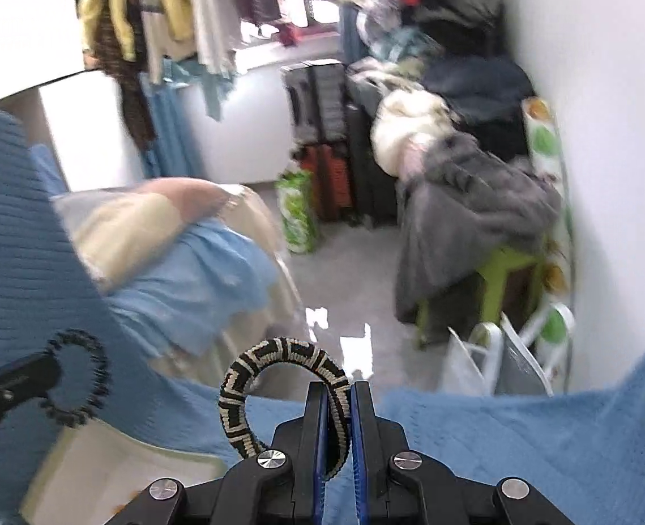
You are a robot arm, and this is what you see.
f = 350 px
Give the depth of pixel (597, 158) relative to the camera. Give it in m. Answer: 0.57
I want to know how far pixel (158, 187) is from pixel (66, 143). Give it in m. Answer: 1.74
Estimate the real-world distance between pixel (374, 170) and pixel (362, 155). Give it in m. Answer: 0.09
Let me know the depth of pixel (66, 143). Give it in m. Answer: 1.64
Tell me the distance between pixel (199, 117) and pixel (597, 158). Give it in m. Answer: 2.36
